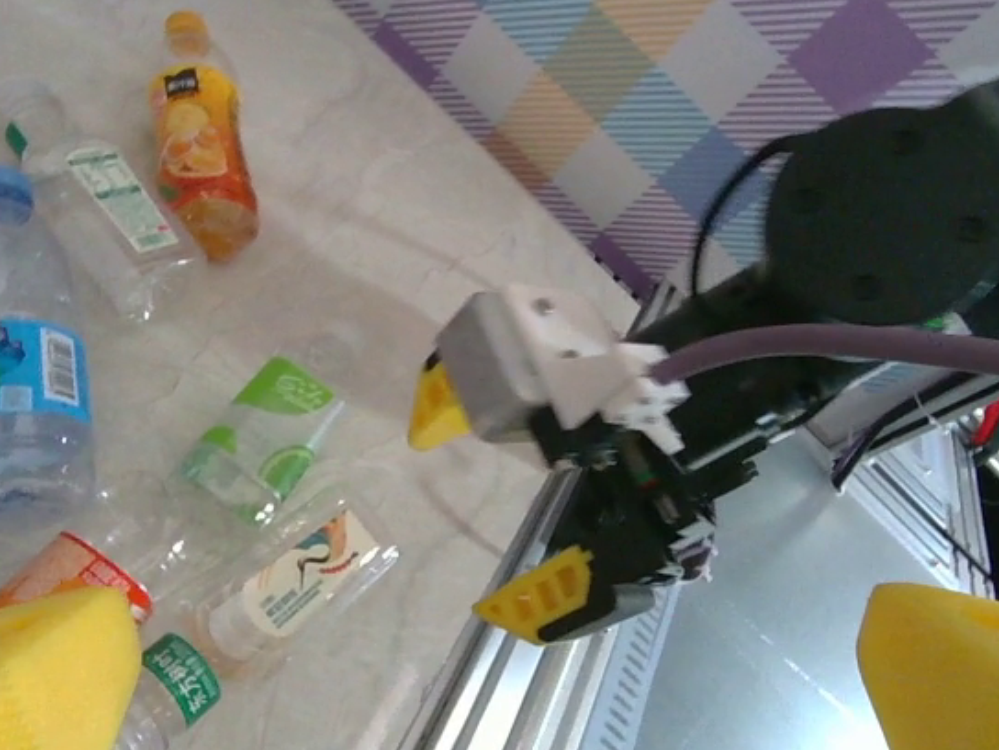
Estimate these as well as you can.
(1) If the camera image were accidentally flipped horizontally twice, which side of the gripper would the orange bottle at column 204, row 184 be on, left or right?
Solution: Left
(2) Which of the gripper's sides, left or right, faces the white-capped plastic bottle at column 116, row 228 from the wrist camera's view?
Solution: Left
